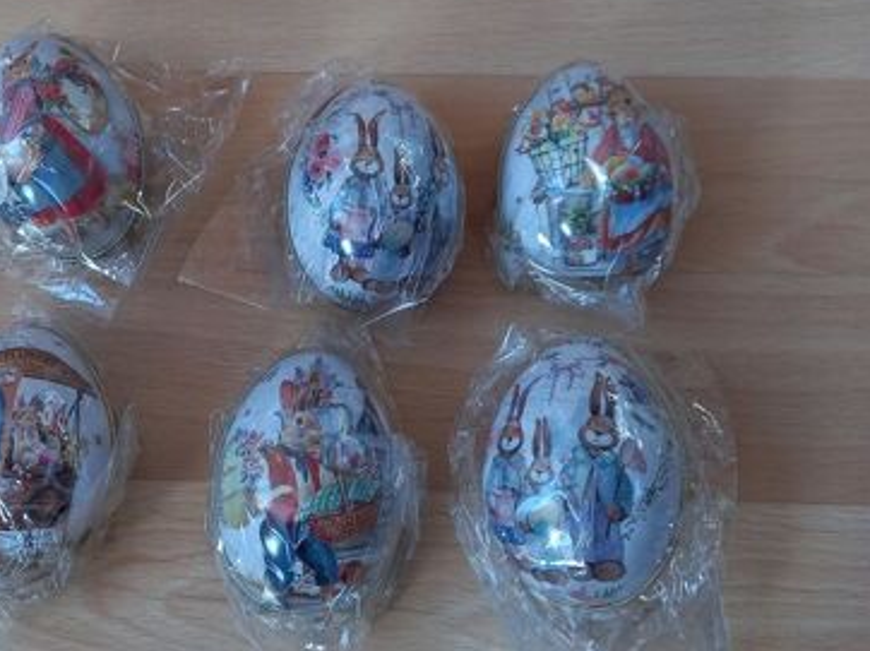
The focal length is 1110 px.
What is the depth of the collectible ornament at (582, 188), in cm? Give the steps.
Endpoints: (594, 65), (594, 307)
Real size: about 6.5 cm
Size in the image = 307 - 65 = 242 px
Depth = focal length * real size / size in the image = 1110 * 6.5 / 242 = 29.8 cm
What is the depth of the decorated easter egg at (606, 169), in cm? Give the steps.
Endpoints: (584, 63), (584, 306)
Real size: about 6.6 cm
Size in the image = 306 - 63 = 243 px
Depth = focal length * real size / size in the image = 1110 * 6.6 / 243 = 30.1 cm
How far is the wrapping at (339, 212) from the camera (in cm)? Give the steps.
Endpoints: (194, 242), (463, 242)
Real size: about 7.3 cm
Size in the image = 463 - 194 = 269 px
Depth = focal length * real size / size in the image = 1110 * 7.3 / 269 = 30.1 cm
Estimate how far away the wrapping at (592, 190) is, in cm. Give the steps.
Endpoints: (592, 65), (592, 308)
Real size: about 6.6 cm
Size in the image = 308 - 65 = 243 px
Depth = focal length * real size / size in the image = 1110 * 6.6 / 243 = 30.1 cm
